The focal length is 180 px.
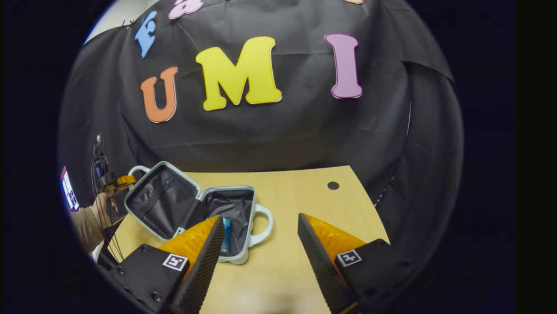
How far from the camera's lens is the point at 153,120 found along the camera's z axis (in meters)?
0.792

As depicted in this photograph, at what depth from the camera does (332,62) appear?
61.8 centimetres

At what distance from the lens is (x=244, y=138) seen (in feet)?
2.638

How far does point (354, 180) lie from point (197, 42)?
1036mm

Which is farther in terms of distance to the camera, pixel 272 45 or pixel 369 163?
pixel 369 163

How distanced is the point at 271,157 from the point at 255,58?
0.527 m

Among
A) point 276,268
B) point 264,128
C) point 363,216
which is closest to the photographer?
point 276,268

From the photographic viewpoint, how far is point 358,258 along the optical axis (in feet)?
0.243

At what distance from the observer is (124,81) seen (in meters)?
0.658

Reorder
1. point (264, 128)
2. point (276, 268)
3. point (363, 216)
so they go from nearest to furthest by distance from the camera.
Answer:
point (276, 268), point (363, 216), point (264, 128)

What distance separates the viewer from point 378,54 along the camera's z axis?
0.612 meters

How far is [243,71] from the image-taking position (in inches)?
25.62

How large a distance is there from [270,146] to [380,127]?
575 mm

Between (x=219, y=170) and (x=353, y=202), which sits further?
(x=219, y=170)

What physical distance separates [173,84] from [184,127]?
27.1 cm

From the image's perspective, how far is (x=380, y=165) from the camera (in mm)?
889

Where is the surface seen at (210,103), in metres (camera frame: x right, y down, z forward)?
(-0.301, -0.279, 0.724)

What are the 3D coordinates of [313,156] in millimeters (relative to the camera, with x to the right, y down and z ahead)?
(174, -3, 850)

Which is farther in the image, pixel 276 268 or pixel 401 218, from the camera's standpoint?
pixel 401 218

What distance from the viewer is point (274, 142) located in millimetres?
806

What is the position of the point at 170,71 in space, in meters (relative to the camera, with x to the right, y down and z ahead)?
(-0.518, -0.492, 0.656)

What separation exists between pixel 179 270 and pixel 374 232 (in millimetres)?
623

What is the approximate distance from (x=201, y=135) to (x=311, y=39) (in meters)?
0.726
